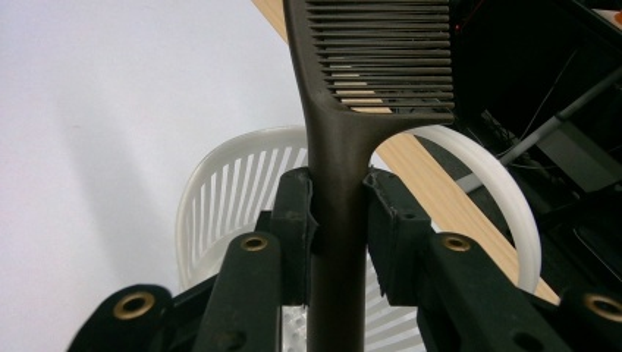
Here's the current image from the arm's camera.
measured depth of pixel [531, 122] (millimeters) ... 1443
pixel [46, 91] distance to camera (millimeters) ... 228
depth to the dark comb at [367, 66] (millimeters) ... 96
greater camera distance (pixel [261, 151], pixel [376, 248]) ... pixel [261, 151]
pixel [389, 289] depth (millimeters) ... 78
